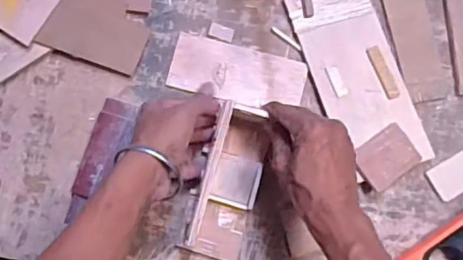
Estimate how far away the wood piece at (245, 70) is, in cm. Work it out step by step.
Endpoints: (172, 58), (303, 91)
Real size ~ 16.2 cm
Size in pixels = sqrt((303 - 172)**2 + (91 - 58)**2) = 135 px
Focal length ~ 510 px
Distance from the camera = focal length * real size / size in pixels = 510 * 16.2 / 135 = 61.2 cm
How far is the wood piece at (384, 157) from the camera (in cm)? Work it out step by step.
Endpoints: (361, 177), (410, 140)
Real size ~ 6.8 cm
Size in pixels = sqrt((410 - 361)**2 + (177 - 140)**2) = 61 px
Distance from the camera = focal length * real size / size in pixels = 510 * 6.8 / 61 = 56.9 cm
